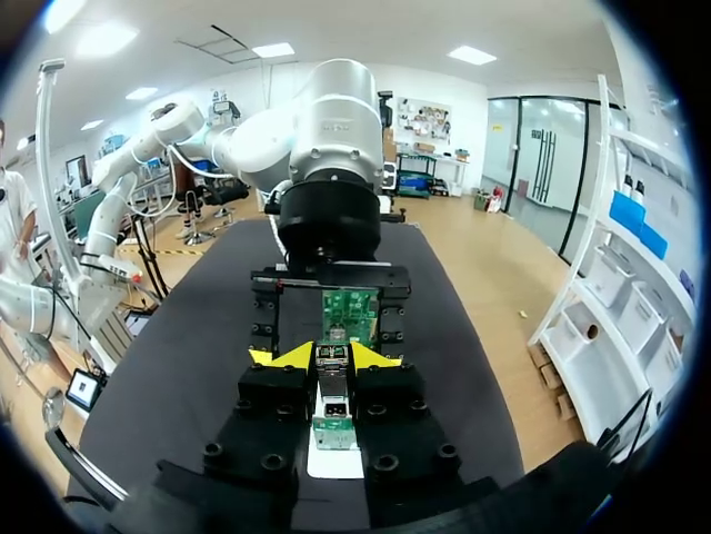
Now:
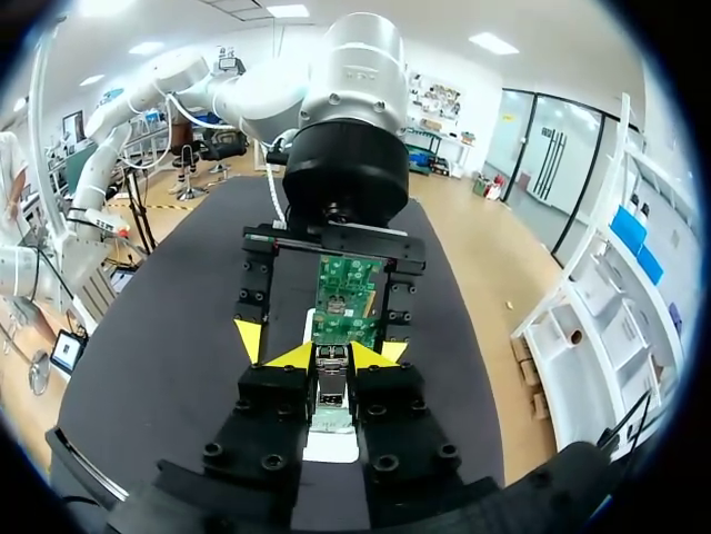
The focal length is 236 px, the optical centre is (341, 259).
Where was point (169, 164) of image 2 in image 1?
[174, 209]
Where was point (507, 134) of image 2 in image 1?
[498, 144]
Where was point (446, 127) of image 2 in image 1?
[439, 147]
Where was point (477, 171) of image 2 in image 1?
[475, 187]
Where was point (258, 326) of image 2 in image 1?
[269, 354]
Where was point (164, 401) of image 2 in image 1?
[186, 429]
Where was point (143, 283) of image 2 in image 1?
[159, 326]
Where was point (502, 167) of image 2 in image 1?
[499, 178]
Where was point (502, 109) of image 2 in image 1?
[490, 120]
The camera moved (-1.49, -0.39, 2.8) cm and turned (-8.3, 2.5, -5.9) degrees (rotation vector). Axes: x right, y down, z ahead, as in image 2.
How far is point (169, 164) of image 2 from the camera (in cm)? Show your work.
Same point in image 1: (174, 209)
Lens distortion: too large to triangulate
Depth ≈ 289.6 cm
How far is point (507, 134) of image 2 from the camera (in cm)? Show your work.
Same point in image 1: (498, 144)
Lens distortion: too large to triangulate
Depth ≈ 305.5 cm
